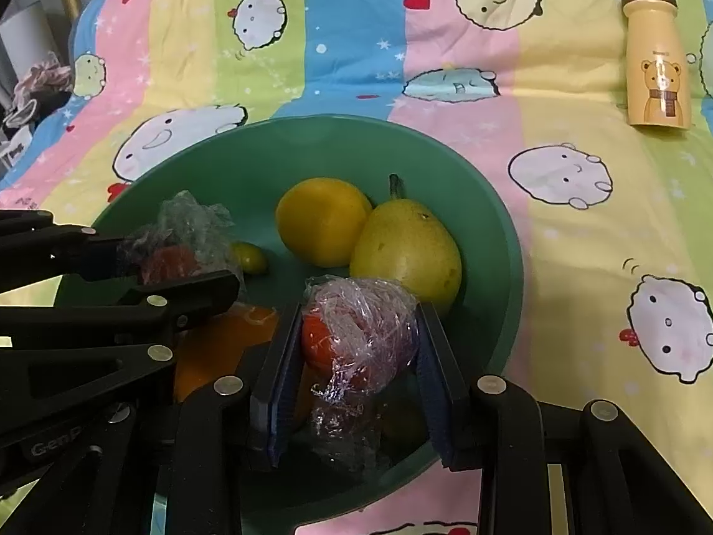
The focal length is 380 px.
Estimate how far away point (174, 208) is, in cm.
15.4
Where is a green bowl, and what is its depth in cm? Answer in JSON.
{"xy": [241, 169], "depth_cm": 23.0}
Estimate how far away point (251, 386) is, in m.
0.079
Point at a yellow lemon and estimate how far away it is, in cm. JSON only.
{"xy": [321, 217], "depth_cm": 20.8}
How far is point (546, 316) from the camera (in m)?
0.183
